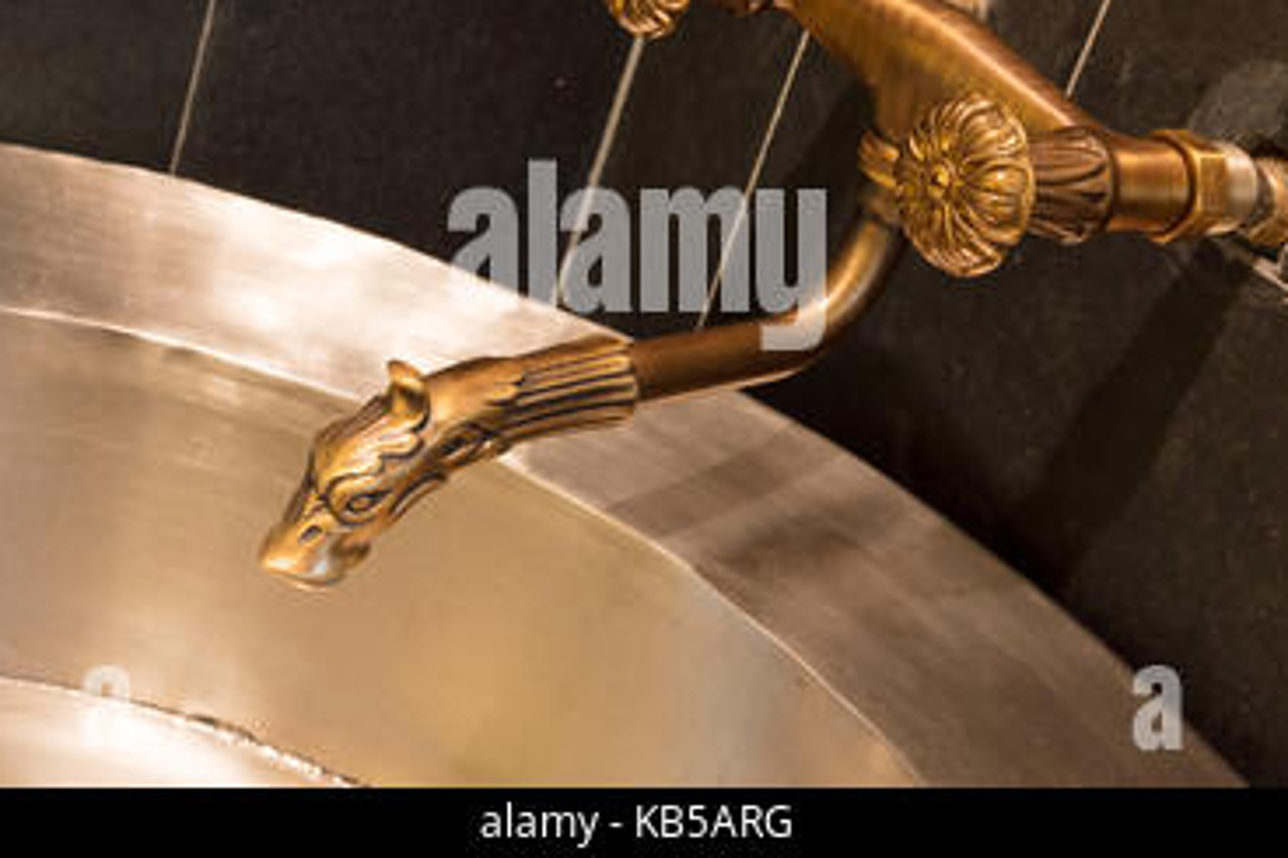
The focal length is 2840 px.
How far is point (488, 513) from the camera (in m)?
0.770
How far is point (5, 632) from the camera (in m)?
0.791
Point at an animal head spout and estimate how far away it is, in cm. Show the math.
Pixel: (358, 485)
Edge pixels: (288, 579), (428, 386)
Apparent size = sqrt((428 - 288)**2 + (579 - 386)**2) = 238 px
Real size ~ 5.5 cm
Distance from the camera = focal length * real size / apparent size = 2840 * 5.5 / 238 = 65.6 cm
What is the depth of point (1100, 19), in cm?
79.6
